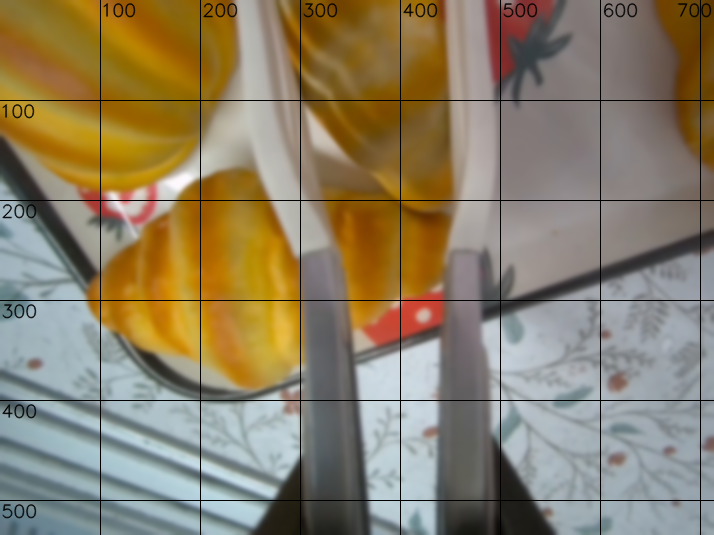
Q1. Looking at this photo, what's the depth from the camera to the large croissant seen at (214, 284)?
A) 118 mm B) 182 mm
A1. A) 118 mm

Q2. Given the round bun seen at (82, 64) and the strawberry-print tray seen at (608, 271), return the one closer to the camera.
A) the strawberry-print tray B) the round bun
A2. B) the round bun

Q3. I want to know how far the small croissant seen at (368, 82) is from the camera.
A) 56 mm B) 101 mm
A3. B) 101 mm

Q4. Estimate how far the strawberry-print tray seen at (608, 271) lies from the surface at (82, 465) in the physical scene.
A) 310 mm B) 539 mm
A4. A) 310 mm

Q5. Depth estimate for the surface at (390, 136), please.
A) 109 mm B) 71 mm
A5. A) 109 mm

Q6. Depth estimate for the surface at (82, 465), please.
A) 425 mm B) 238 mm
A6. B) 238 mm

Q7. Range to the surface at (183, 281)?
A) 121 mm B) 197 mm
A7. A) 121 mm

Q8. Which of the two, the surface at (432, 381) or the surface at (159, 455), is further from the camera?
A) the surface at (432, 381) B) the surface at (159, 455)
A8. B) the surface at (159, 455)

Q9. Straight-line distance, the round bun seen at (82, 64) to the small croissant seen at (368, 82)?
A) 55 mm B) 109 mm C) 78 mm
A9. C) 78 mm

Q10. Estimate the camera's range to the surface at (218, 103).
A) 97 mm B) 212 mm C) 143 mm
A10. C) 143 mm

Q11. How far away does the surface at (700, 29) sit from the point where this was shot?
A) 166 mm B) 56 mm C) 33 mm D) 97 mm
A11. D) 97 mm

